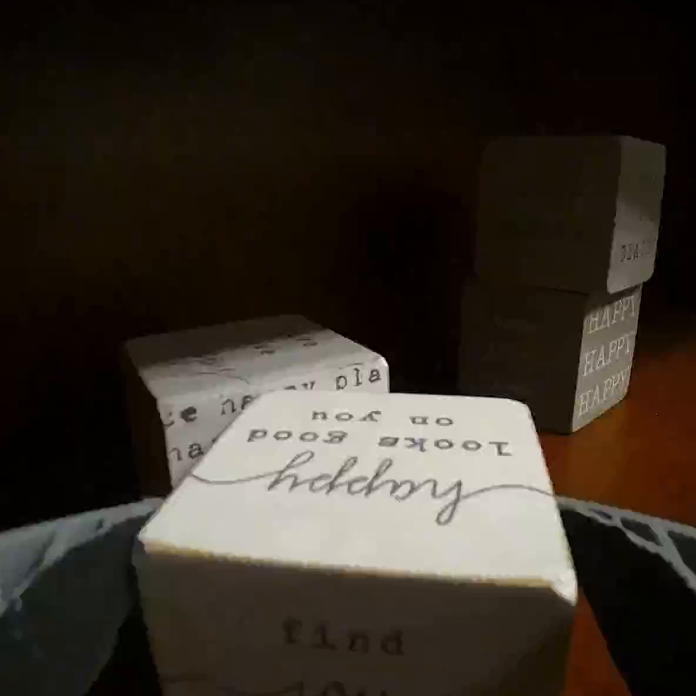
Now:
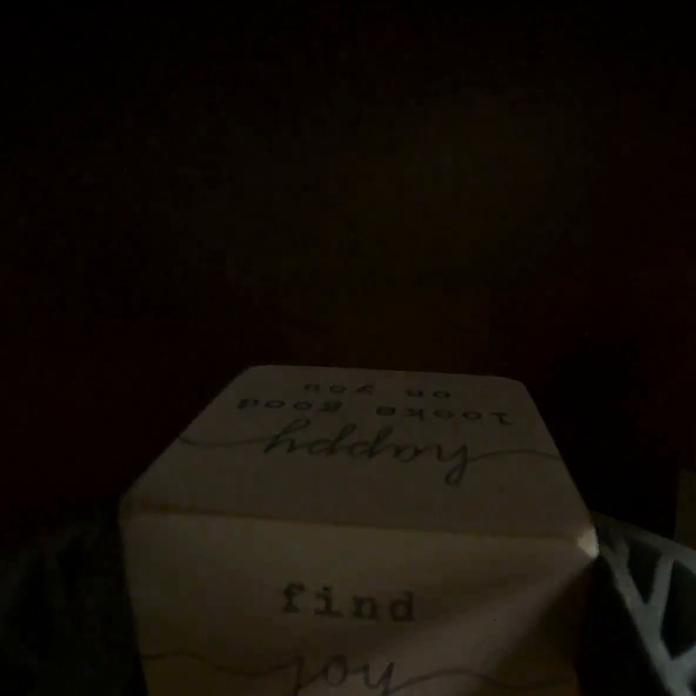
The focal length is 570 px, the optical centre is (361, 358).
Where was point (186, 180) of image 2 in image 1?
out of view
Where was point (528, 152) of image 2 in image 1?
[351, 27]
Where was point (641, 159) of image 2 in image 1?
[440, 52]
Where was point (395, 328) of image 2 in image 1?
[238, 153]
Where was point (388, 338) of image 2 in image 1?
[231, 161]
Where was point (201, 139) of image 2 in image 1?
out of view
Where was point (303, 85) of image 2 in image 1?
out of view
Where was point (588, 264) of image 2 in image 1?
[396, 130]
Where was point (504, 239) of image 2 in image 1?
[330, 94]
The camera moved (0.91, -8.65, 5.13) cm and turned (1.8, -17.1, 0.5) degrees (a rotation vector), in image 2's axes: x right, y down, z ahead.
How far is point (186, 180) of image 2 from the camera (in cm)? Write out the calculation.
Match in image 1: out of view, so can't triangulate
Estimated depth ≈ 21.7 cm
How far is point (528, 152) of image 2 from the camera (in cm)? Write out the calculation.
Match in image 1: (351, 27)
Lens distortion: too large to triangulate
Estimated depth ≈ 26.5 cm
